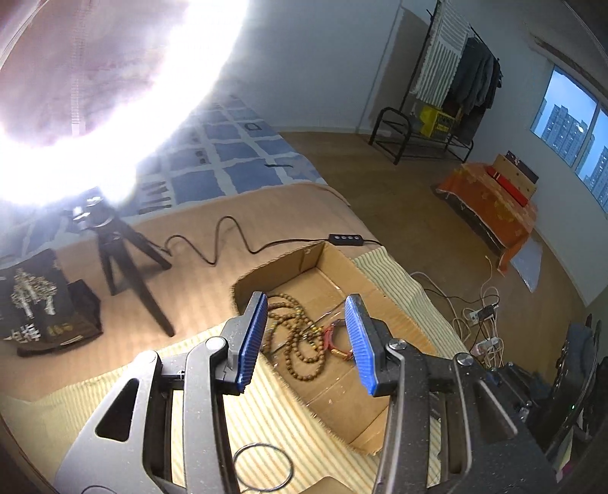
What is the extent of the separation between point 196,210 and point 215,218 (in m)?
0.05

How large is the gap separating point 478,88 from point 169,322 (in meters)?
2.40

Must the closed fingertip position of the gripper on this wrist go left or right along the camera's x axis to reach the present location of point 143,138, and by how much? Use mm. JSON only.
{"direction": "left", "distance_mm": 132}

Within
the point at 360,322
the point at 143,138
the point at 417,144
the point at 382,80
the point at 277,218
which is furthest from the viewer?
the point at 417,144

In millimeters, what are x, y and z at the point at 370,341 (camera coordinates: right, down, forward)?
(25, 38, 80)

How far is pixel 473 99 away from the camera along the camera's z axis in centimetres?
133.6

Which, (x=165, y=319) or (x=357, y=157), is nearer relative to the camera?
(x=165, y=319)

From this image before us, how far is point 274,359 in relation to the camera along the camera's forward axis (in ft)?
0.88

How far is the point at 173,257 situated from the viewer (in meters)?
0.35

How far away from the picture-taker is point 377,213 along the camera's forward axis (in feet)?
3.68

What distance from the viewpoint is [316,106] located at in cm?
158.1

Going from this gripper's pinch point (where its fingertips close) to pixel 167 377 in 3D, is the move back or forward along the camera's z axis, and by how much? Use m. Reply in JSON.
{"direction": "back", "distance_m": 0.072}

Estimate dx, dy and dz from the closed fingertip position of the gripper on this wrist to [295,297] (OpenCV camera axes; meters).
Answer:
(-0.013, 0.051, 0.208)

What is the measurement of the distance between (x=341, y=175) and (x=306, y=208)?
88.2 cm

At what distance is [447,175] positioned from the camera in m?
1.81

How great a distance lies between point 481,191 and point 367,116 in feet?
3.93

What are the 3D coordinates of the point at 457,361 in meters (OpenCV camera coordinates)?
(0.053, 0.043, 0.061)

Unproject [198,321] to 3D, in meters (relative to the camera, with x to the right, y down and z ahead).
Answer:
(-0.147, 0.114, 0.290)

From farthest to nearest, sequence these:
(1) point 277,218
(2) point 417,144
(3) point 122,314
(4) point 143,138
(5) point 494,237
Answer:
(2) point 417,144, (5) point 494,237, (1) point 277,218, (3) point 122,314, (4) point 143,138

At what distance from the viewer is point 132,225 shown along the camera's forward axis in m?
0.37

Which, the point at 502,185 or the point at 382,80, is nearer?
the point at 502,185

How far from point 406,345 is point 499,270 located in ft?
5.01

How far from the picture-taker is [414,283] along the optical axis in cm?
41.2

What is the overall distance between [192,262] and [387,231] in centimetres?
89.4

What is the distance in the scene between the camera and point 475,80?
1223mm

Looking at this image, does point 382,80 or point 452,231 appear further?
point 382,80

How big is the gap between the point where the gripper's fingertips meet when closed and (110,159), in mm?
188
